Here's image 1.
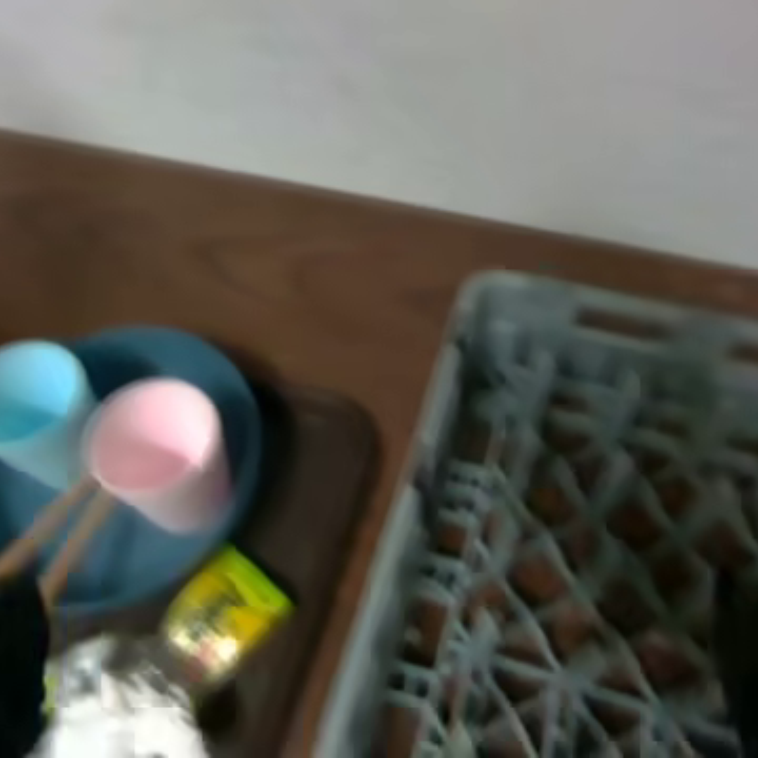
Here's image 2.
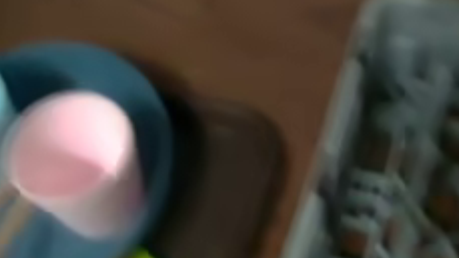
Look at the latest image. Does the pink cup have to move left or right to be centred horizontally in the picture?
right
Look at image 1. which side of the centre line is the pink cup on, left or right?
left
